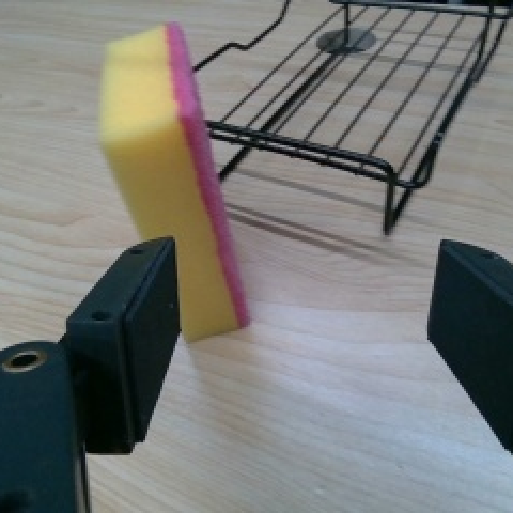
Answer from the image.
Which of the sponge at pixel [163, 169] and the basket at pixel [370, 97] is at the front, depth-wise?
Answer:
the sponge
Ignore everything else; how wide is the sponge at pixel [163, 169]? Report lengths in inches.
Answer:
Something like 1.2 in.
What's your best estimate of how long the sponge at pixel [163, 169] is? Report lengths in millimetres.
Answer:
121 mm end to end.
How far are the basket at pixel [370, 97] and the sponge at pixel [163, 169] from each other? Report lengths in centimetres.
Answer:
Looks like 22.9 cm.
